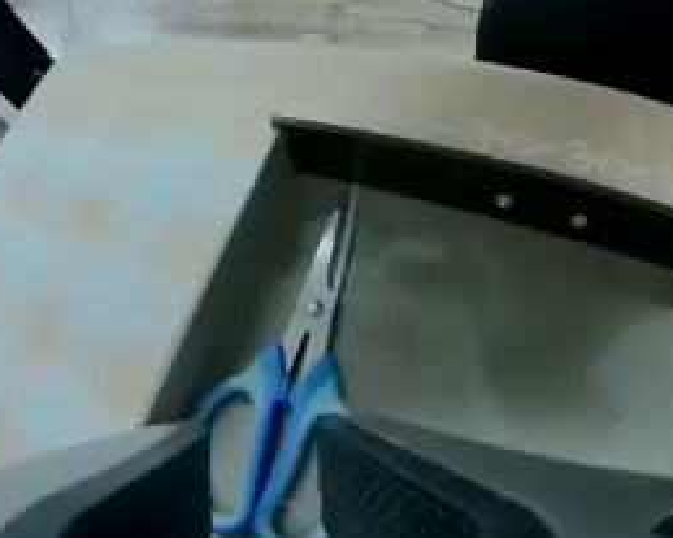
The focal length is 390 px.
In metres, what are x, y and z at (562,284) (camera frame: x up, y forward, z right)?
(-0.008, 0.167, 0.100)

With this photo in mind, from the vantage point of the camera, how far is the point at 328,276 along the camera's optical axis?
17.4cm

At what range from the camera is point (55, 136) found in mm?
232

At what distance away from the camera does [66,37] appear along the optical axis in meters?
1.592

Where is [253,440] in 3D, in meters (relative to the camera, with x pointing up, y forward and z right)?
(-0.071, 0.152, -0.032)

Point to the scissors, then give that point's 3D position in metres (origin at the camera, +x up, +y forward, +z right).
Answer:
(281, 424), at (-0.061, 0.147, -0.020)

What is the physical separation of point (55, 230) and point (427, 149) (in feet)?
0.713

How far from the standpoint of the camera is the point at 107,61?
0.841 ft

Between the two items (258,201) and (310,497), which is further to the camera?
(258,201)

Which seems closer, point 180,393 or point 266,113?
point 180,393

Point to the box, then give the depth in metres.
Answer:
[567,193], 0.147 metres

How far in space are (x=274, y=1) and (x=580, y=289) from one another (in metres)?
1.766

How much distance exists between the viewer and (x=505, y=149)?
0.195 metres

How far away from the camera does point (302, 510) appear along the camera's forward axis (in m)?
0.140

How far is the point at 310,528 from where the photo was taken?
0.452 feet

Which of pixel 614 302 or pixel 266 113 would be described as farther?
pixel 266 113

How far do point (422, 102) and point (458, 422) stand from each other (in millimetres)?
163

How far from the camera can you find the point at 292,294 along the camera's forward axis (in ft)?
0.581

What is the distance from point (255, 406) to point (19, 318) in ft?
0.523
